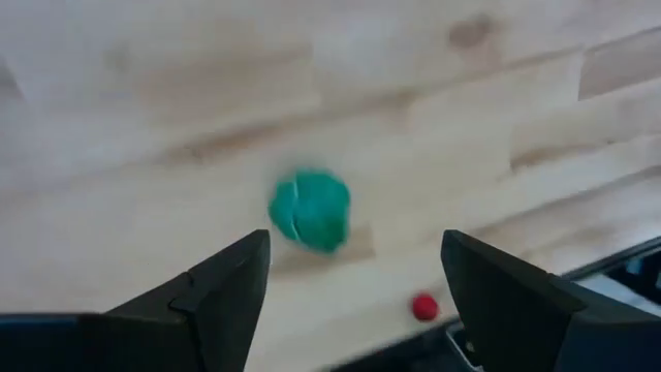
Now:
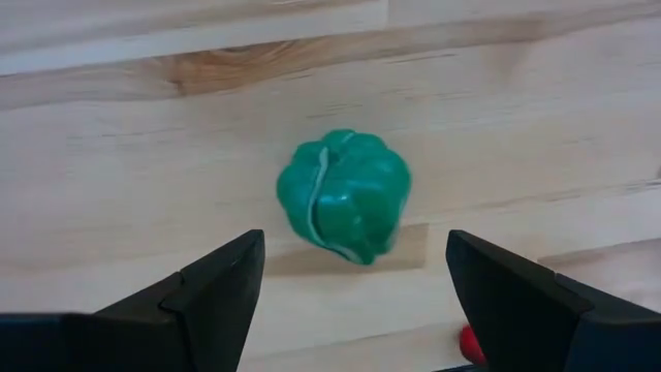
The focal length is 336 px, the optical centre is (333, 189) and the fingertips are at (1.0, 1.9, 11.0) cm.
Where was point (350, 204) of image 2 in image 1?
[317, 216]
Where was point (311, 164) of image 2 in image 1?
[288, 195]
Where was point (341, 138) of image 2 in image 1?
[302, 177]
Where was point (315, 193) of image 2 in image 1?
[294, 212]
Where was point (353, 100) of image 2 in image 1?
[306, 152]
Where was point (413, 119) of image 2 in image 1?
[345, 158]
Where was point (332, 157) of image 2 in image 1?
[300, 190]
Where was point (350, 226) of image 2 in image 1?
[317, 228]
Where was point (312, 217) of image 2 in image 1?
[294, 226]
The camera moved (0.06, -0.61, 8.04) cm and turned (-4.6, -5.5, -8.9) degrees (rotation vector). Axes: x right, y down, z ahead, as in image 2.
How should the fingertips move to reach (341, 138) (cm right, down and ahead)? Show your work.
In image 1: (302, 177)
Lens distortion: small
Corrected for the turn = (302, 177) rotated by (4.6, 5.5, 8.9) degrees = (338, 148)
Disparity in y = 148 - 138 = 10 px
Pixels from centre = 148 - 189 = -41 px
Depth = (focal length · move down - pixels from centre · move ahead) / disparity = (336 · (-0.61) - (-41) · 8.04) / 10 = (-204.96 - (-329.64)) / 10 = 124.68 / 10 = 12.5 cm
Right of the camera = (x - centre x) · depth / focal length = (341 - 333) · 12.5 / 336 = 0.3 cm
Down from the camera = (y - centre y) · depth / focal length = (138 - 189) · 12.5 / 336 = -1.9 cm
Offset = (right, down, depth) - fingertips = (0.3, -1.9, 12.5) - (1.0, 1.9, 11.0) = (-0.7, -3.8, 1.5) cm
Between the fingers? no
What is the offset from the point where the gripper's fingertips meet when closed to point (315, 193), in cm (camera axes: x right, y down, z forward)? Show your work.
In image 1: (294, 212)
Lens distortion: small
Corrected for the turn = (294, 212) rotated by (4.6, 5.5, 8.9) degrees = (325, 181)
Disparity in y = 181 - 193 = -12 px
Pixels from centre = 181 - 189 = -8 px
Depth = (focal length · move down - pixels from centre · move ahead) / disparity = (336 · (-0.61) - (-8) · 8.04) / (-12) = (-204.96 - (-64.32)) / (-12) = -140.64 / (-12) = 11.7 cm
Right of the camera = (x - centre x) · depth / focal length = (315 - 333) · 11.7 / 336 = -0.6 cm
Down from the camera = (y - centre y) · depth / focal length = (193 - 189) · 11.7 / 336 = 0.1 cm
Offset = (right, down, depth) - fingertips = (-0.6, 0.1, 11.7) - (1.0, 1.9, 11.0) = (-1.6, -1.8, 0.7) cm
Between the fingers? maybe
